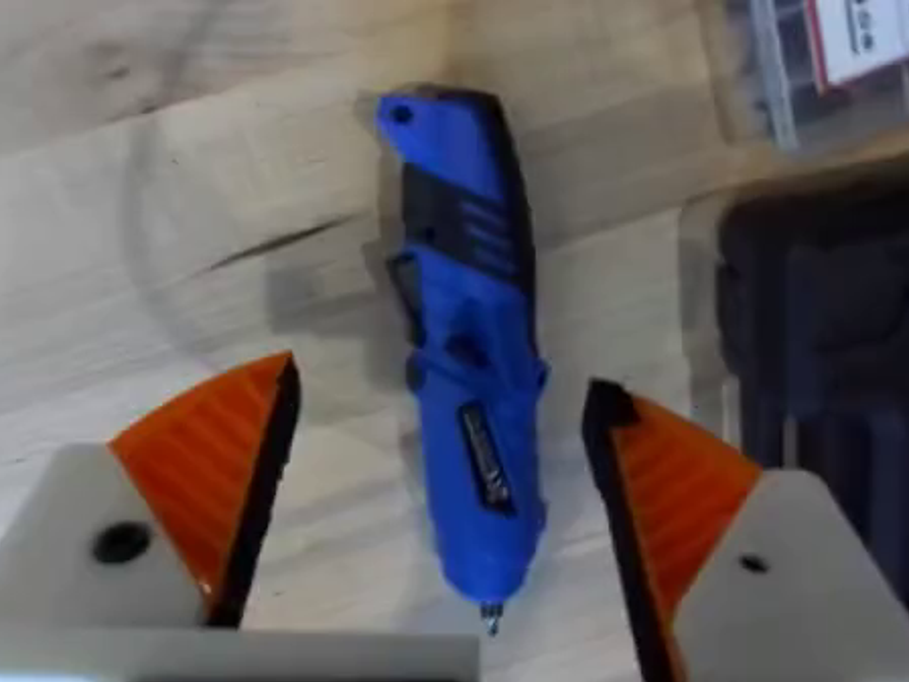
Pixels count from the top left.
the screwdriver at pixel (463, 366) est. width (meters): 0.050
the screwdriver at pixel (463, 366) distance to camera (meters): 0.272
